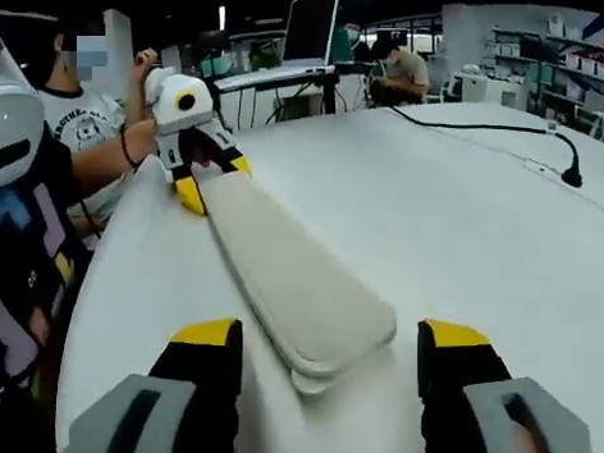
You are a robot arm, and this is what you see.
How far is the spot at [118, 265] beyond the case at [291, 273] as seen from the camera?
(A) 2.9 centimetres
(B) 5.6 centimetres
B
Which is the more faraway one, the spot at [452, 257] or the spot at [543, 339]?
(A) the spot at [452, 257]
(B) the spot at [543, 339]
A
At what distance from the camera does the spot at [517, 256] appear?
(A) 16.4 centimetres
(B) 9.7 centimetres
A
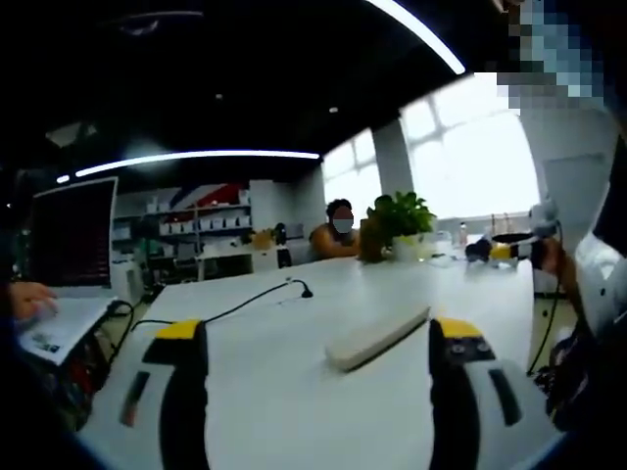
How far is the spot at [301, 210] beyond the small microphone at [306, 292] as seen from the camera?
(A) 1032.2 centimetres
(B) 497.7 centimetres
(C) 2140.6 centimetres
B
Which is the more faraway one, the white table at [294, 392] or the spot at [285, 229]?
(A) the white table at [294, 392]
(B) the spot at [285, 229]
B
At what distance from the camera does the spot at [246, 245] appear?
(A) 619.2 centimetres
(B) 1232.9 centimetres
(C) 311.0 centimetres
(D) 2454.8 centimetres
C
